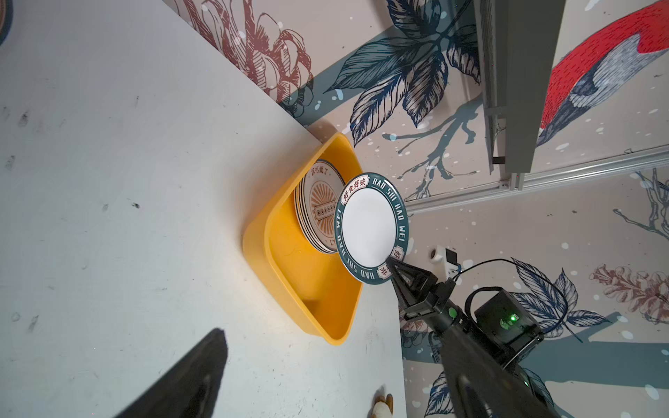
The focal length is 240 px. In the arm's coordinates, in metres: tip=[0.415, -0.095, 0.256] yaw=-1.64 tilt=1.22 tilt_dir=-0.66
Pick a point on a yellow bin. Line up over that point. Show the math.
Yellow bin: at (307, 279)
Going straight down, the gripper lands at: (109, 330)
Gap right in the image ≈ 0.271 m
Gap up in the image ≈ 0.071 m
Image right, in the arm's axes = (cos(yaw), sin(yaw)) = (cos(-1.64), sin(-1.64)) = (-0.069, -0.998)
Image up, in the arm's axes = (-sin(yaw), cos(yaw)) = (0.998, -0.069)
Move = gap right · image right + gap up · image up = 0.271 · (-0.069, -0.998) + 0.071 · (0.998, -0.069) = (0.052, -0.275) m
Goal = tip + move = (0.415, -0.095) + (0.052, -0.275) = (0.467, -0.370) m
Length of the move = √(0.052² + (-0.275)²) = 0.280 m
Lined up to begin with (within 0.02 m)? 0.280 ≥ 0.02, so no
